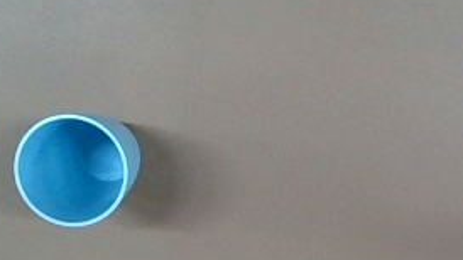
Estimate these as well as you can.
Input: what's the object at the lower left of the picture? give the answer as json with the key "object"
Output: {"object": "blue cup"}
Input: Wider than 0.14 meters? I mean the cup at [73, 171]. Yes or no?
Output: No
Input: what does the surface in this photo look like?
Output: it's a plain, flat, greyish-brown surface.
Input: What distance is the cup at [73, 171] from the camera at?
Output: 0.529 meters
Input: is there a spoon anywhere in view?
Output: no, there's no spoon
